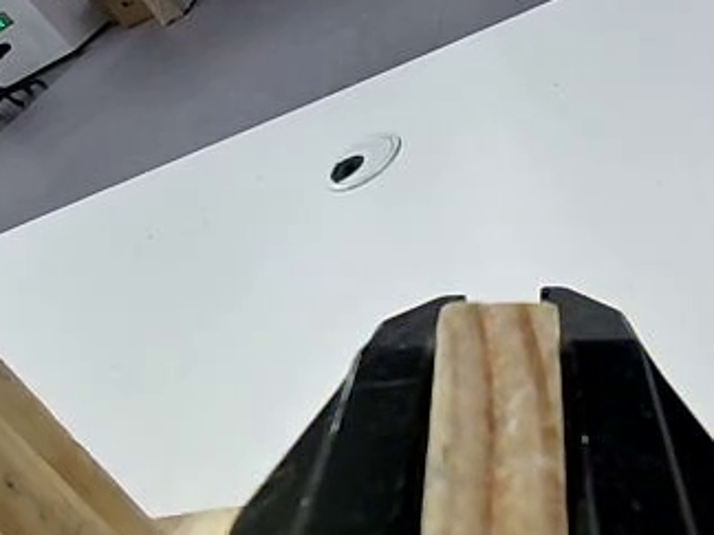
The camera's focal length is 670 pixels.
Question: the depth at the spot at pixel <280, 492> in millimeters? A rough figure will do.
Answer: 65

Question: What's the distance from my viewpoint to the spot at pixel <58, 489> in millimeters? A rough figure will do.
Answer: 182

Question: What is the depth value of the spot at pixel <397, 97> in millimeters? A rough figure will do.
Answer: 509

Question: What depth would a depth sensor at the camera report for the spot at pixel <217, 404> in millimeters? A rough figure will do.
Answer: 363

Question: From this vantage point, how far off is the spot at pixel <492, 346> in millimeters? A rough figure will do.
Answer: 71

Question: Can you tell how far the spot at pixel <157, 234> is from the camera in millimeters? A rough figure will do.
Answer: 570

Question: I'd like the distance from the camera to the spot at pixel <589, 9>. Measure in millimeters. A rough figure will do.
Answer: 441

